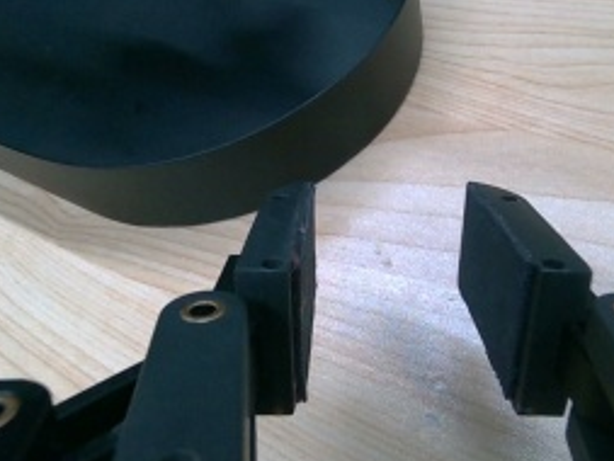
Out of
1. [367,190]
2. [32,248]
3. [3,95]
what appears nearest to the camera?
[367,190]

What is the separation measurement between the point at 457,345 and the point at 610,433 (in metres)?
0.061

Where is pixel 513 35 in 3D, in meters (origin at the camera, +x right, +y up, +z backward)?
(0.071, 0.067, -0.174)

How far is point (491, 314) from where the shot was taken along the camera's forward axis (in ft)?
0.280

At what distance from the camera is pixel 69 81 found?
0.221 metres

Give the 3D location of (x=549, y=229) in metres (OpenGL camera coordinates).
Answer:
(0.038, 0.000, -0.079)

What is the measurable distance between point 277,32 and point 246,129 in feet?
0.164

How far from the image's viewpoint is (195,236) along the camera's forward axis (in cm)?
16.3

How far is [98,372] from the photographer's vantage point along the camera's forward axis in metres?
0.147

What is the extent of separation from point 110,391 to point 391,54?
118 mm

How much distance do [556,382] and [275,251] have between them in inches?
1.79

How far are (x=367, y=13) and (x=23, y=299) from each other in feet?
0.501

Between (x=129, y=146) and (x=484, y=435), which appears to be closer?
(x=484, y=435)

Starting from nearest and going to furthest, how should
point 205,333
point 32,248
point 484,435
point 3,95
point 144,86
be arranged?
point 205,333
point 484,435
point 32,248
point 144,86
point 3,95

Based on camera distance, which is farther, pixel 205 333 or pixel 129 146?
pixel 129 146

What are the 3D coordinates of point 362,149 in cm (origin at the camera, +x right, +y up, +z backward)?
(1.8, 2.6, -16.4)

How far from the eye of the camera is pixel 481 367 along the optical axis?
121 millimetres

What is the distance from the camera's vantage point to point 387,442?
0.387 feet

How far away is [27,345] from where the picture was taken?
15.7 centimetres

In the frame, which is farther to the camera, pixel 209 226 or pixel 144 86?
pixel 144 86

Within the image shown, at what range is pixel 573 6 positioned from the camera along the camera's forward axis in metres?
0.174

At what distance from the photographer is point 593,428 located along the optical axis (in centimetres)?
6.6

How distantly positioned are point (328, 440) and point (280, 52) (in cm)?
13.7
